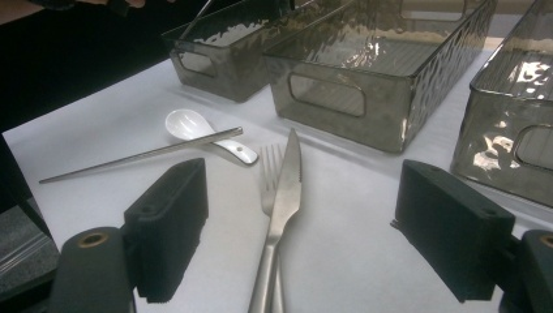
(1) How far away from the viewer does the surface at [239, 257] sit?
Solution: Approx. 20.4 centimetres.
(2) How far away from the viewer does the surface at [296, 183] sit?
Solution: Approx. 22.6 centimetres.
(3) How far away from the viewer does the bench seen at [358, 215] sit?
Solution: Approx. 21.4 centimetres.
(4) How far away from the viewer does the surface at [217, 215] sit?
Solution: Approx. 23.8 centimetres.
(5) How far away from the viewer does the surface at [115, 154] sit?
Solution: Approx. 33.5 centimetres.
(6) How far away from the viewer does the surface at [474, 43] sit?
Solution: Approx. 32.1 centimetres.
